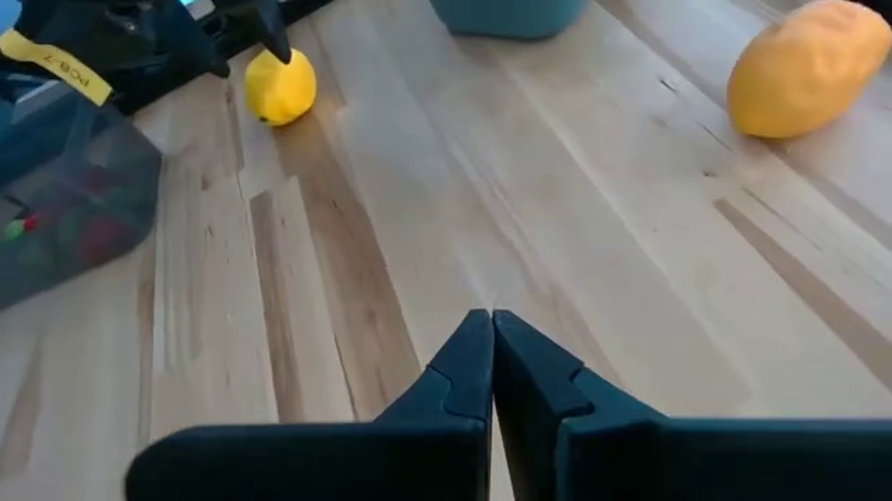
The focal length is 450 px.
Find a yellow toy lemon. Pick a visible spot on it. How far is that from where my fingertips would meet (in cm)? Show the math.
Where the fingertips would meet: pixel (497, 329), depth ≈ 10.9 cm
Yellow toy lemon: pixel (280, 84), depth ≈ 35.8 cm
Forward = object depth - fingertip depth = 35.8 - 10.9 = 24.9 cm
Right of the fingertips ≈ -14.8 cm
Down from the fingertips ≈ -15.2 cm
Total distance = √(forward² + right² + down²) = √(24.9² + (-14.8)² + (-15.2)²) = 32.7 cm
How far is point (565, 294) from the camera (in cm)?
24.0
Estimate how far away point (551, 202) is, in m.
0.27
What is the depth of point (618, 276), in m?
0.24
